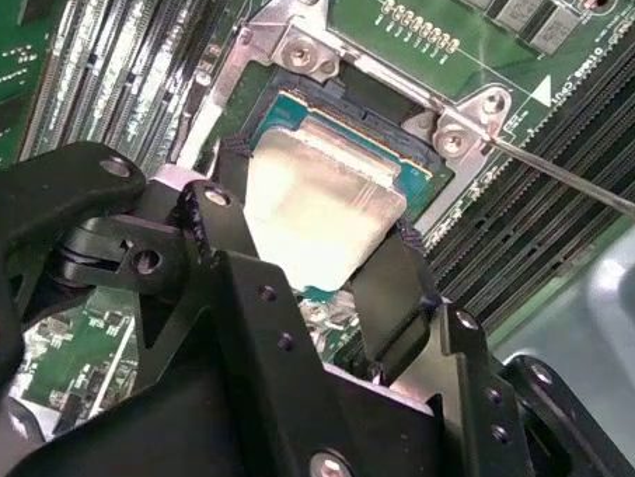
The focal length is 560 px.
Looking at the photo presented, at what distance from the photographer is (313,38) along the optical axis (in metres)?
0.133

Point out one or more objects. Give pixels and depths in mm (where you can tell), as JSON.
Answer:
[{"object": "cpu", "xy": [318, 199], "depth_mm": 143}, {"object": "thin wire lever", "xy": [592, 192]}]

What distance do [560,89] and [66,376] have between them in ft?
0.638

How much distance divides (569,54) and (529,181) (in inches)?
1.42

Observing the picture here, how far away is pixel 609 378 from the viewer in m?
0.163

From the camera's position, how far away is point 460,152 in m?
0.150

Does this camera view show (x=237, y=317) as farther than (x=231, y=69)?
No

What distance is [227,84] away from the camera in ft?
0.466

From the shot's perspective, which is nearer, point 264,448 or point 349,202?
point 264,448

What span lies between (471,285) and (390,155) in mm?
63

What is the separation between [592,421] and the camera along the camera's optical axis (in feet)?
0.356

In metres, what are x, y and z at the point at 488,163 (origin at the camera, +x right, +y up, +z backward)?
(0.048, 0.021, -0.159)

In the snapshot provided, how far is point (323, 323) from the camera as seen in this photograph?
7.51 inches

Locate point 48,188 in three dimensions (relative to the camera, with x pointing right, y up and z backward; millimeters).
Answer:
(-43, 8, -86)

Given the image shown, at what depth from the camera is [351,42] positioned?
0.139 metres

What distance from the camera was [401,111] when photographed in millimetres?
147

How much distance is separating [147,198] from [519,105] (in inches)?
3.92
